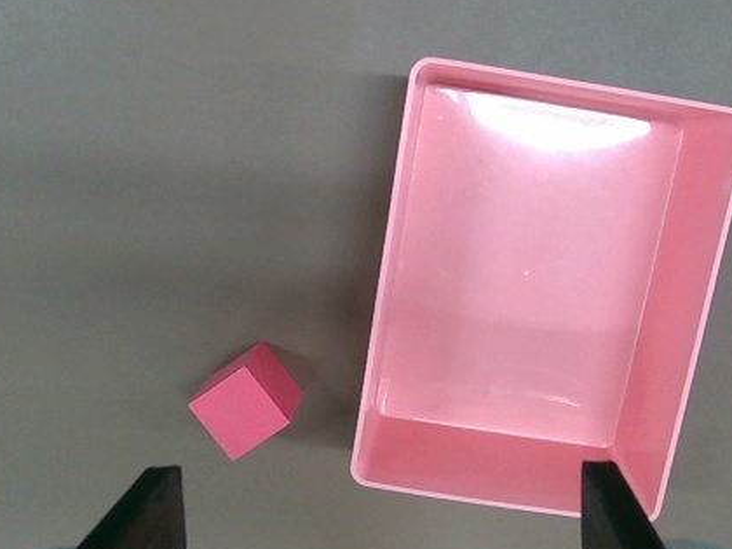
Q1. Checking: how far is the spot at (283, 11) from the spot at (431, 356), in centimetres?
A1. 31.7 centimetres

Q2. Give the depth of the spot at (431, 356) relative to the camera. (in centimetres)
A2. 59.9 centimetres

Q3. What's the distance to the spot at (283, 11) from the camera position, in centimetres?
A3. 54.1 centimetres

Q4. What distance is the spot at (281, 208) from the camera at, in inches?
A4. 22.9 inches

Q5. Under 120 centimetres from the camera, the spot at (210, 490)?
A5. yes

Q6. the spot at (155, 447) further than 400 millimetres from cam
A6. yes

